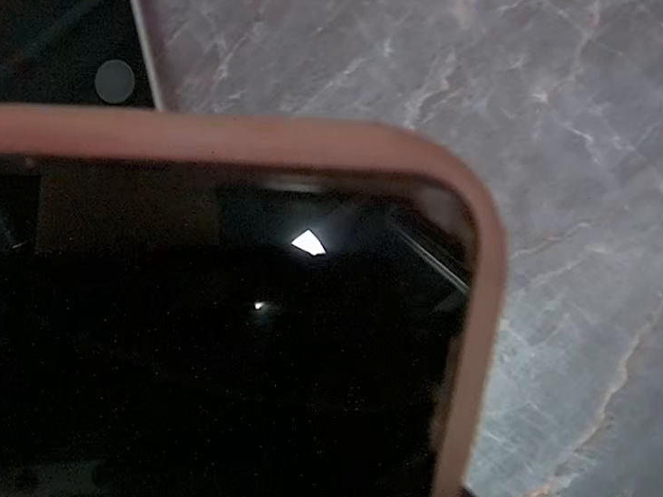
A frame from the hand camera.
**Question:** Determine the distance from the spot at pixel (589, 481) to the spot at pixel (613, 66). (in centimeters) Tell me briefly.
**Answer:** About 15.2 centimetres, straight-line.

**Question:** Report the depth value at the spot at pixel (595, 88). (in centimeters) Tell me briefly.
**Answer:** 26.1 centimetres from the camera.

**Question:** Length of the straight line joining the spot at pixel (212, 130) and the spot at pixel (541, 22) in centimeters? Tell me briefly.
**Answer:** Approximately 21.5 centimetres.

**Question:** Which one is more in the foreground, the spot at pixel (212, 130) or the spot at pixel (589, 481)? Tell me briefly.
**Answer:** It looks like the spot at pixel (212, 130) is nearer.

**Question:** From this vantage point, how far off is the spot at pixel (543, 418) in centimeters? Tell me briefly.
**Answer:** It's about 28.2 centimetres away.

**Question:** is the spot at pixel (521, 265) further away than 50 centimetres from cam
**Answer:** nope

**Question:** If you stretched a string from the spot at pixel (595, 88) straight to the spot at pixel (521, 265), how long would it be in centimeters? Tell me briefly.
**Answer:** About 6.7 centimetres, straight-line.

